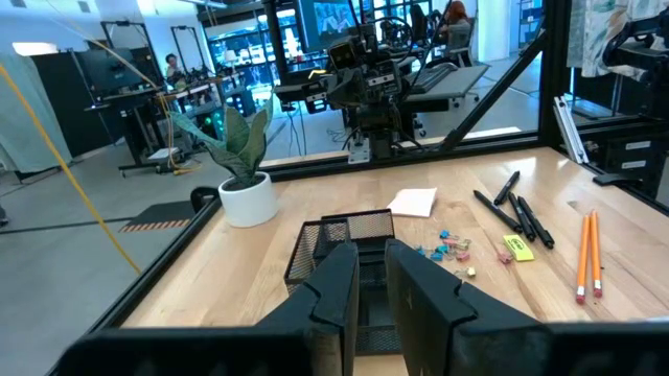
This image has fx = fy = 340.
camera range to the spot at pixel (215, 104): 4542 mm.
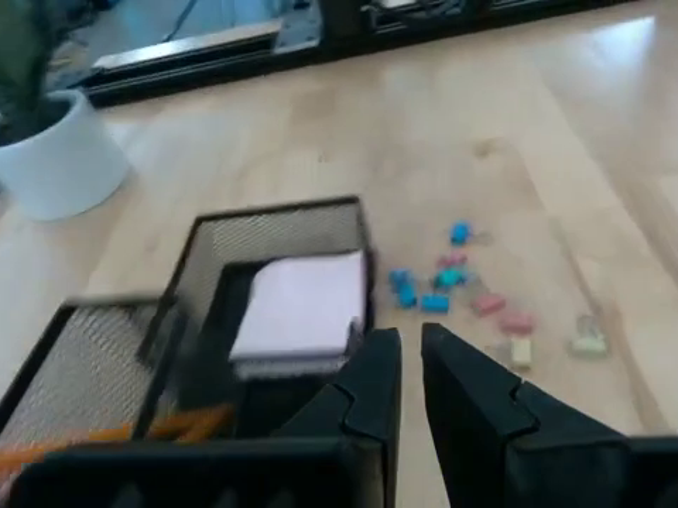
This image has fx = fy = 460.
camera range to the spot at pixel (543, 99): 381 mm.
